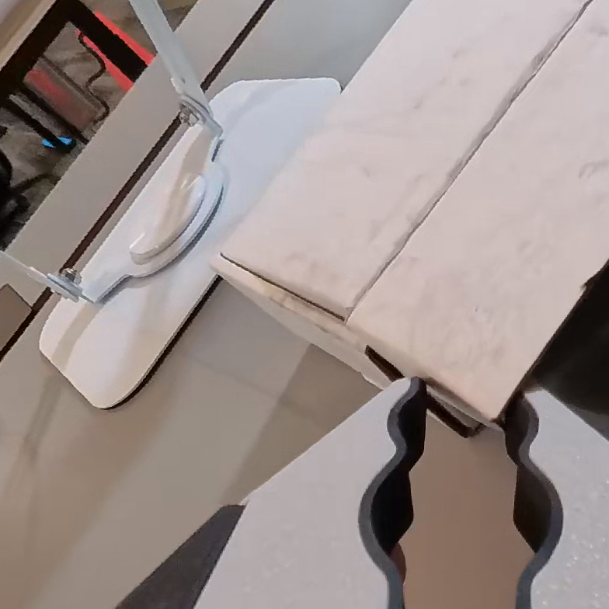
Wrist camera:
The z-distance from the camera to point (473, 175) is 15.8 cm.
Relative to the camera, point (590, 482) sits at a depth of 8.9 cm.
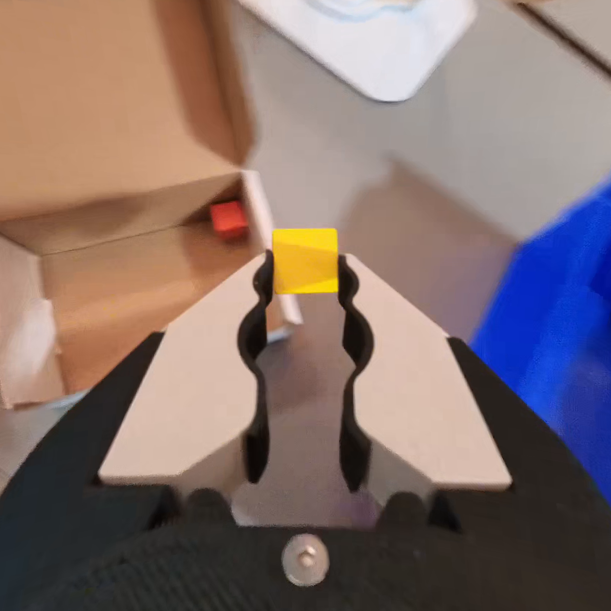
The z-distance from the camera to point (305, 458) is 26.8 cm.
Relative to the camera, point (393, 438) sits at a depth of 7.0 cm.
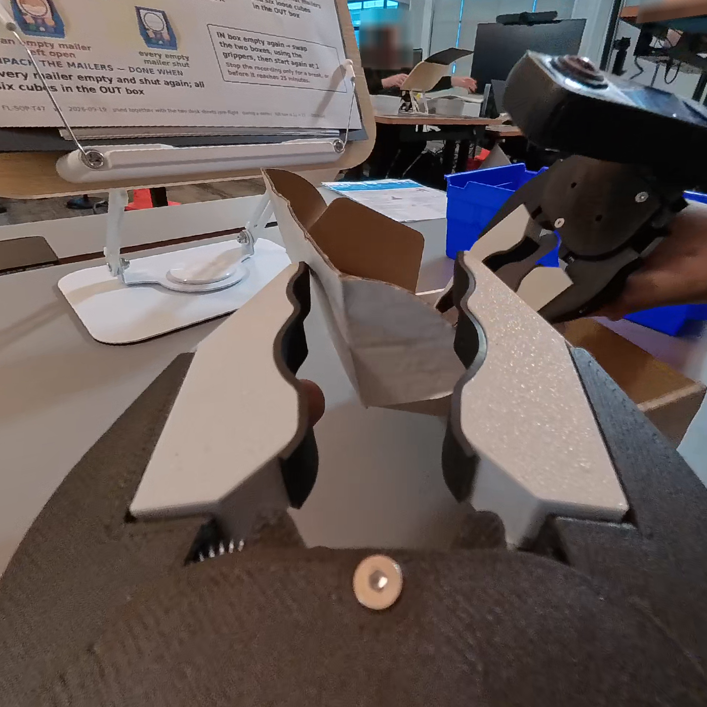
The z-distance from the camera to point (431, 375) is 15.1 cm.
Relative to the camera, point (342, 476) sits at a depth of 23.5 cm.
